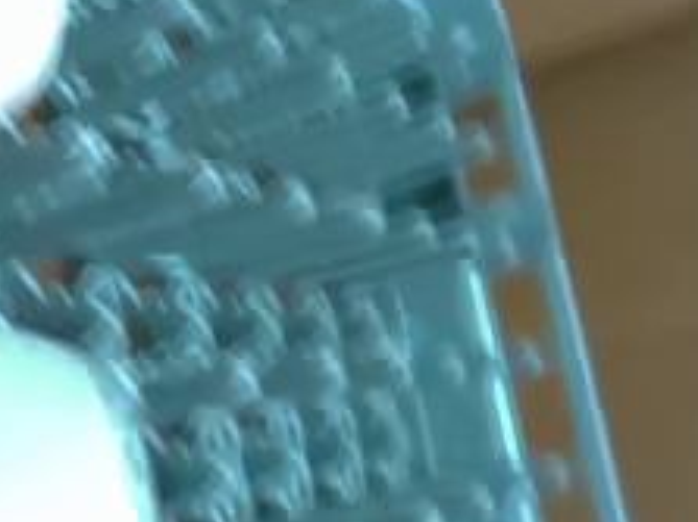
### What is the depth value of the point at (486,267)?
The point at (486,267) sits about 55.2 centimetres away.

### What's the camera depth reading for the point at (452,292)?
It's about 55.3 centimetres away.

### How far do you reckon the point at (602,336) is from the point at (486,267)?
I get 20.5 centimetres.

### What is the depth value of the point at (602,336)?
Its depth is about 72.9 centimetres.

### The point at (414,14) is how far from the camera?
The point at (414,14) sits about 56.3 centimetres away.

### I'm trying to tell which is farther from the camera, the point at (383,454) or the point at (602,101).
The point at (602,101) is the more distant one.

